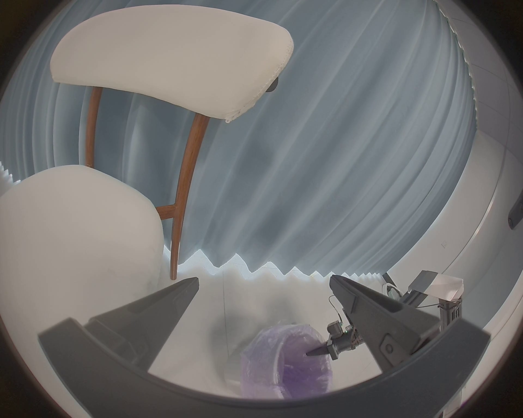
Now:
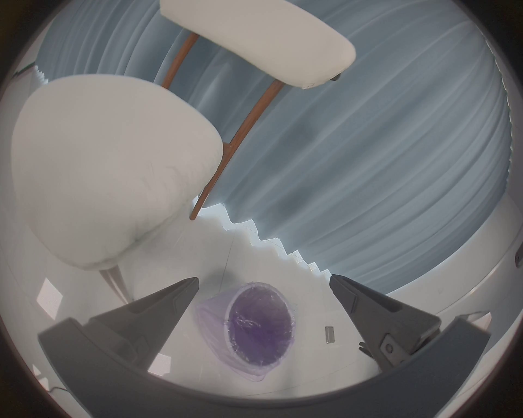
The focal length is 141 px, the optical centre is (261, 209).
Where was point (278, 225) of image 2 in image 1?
[266, 251]
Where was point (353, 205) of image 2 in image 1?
[336, 209]
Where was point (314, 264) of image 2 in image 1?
[315, 272]
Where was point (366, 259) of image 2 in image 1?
[365, 249]
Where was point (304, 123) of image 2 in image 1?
[257, 143]
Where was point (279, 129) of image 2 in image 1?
[229, 159]
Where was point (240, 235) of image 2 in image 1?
[230, 274]
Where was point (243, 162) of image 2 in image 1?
[204, 207]
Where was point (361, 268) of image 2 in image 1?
[362, 257]
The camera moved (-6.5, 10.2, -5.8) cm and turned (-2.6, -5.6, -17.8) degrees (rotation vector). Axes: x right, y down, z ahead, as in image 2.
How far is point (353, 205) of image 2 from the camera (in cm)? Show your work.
Same point in image 1: (336, 209)
Lens distortion: too large to triangulate
Depth by eye ≈ 60.2 cm
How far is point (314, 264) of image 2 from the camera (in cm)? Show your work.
Same point in image 1: (315, 272)
Lens distortion: too large to triangulate
Depth by eye ≈ 96.3 cm
